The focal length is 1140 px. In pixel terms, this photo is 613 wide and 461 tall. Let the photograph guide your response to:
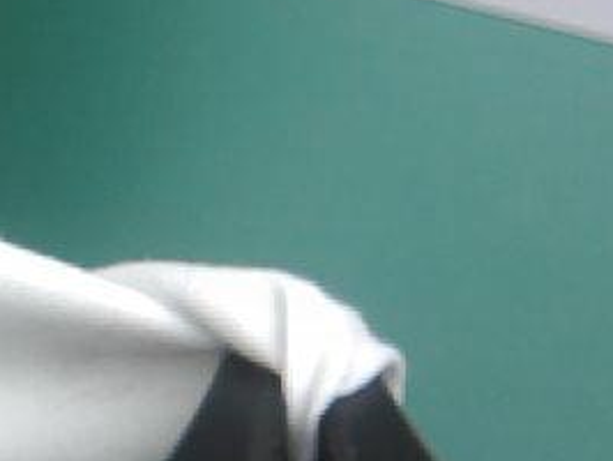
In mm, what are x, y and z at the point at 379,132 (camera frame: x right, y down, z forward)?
(42, -56, 651)

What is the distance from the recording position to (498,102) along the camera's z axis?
2.205 ft

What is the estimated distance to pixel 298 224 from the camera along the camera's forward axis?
614 millimetres

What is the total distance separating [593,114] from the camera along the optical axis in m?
0.68

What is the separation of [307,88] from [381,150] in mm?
59

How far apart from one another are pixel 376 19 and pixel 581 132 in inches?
5.54

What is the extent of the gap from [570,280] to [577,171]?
0.237 feet

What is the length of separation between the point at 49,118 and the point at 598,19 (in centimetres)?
35.1

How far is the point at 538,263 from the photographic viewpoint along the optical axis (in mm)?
619

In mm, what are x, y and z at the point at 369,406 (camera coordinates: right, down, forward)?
(6, 16, 106)

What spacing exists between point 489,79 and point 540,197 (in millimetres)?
85

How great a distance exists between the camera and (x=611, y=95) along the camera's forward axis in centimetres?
68.5

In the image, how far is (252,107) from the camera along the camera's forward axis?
651 millimetres

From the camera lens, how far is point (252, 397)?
10.6 cm

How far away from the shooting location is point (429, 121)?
659mm

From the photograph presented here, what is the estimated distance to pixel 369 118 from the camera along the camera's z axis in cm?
65.5

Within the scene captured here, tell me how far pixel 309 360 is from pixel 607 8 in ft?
2.18

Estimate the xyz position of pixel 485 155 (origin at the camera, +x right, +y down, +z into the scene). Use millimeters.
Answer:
(102, -43, 651)
